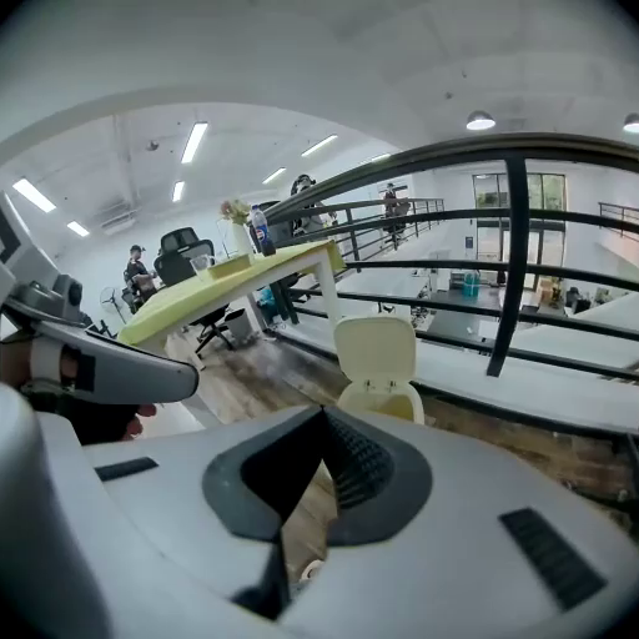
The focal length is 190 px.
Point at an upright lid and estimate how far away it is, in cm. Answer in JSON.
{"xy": [375, 352], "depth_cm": 43.2}
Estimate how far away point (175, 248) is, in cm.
124.3
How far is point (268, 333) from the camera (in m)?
1.819
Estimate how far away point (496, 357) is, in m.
0.613
